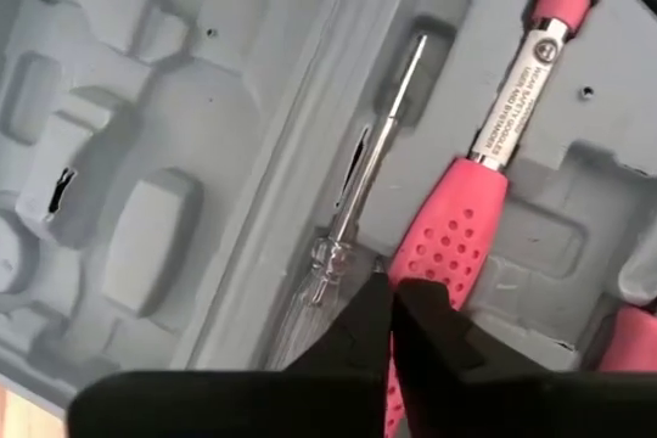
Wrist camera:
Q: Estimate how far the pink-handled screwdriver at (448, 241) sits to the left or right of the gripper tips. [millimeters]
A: 13 millimeters right
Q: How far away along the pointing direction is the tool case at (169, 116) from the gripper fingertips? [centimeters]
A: 2.0 centimeters
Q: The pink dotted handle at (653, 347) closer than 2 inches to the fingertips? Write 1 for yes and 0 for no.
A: 0
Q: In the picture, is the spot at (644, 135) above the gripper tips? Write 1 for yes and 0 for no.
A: 1
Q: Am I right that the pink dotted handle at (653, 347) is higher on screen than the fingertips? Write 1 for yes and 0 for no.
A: 0
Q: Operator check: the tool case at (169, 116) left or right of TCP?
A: left
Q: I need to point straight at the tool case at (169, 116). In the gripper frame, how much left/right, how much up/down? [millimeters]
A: 63 millimeters left; 44 millimeters up
